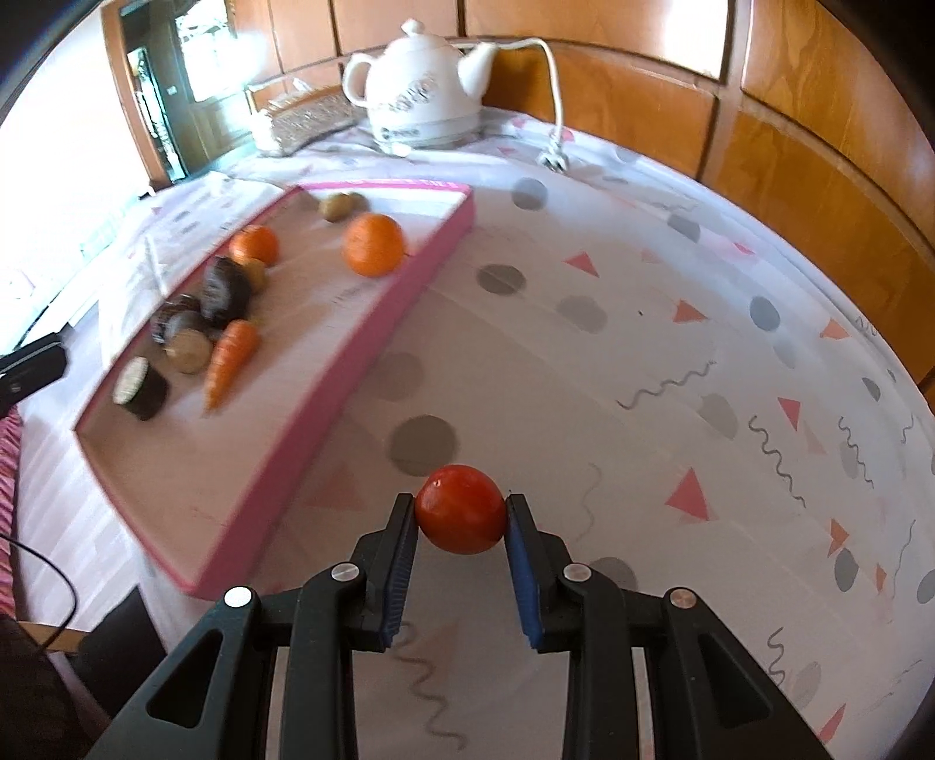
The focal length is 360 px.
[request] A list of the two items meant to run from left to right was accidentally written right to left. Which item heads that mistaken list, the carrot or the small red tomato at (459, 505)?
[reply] the small red tomato
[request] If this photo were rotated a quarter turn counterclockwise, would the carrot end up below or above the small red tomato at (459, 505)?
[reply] below
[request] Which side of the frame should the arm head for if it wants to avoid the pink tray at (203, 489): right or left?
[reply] right
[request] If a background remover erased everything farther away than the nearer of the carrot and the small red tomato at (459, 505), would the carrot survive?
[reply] no
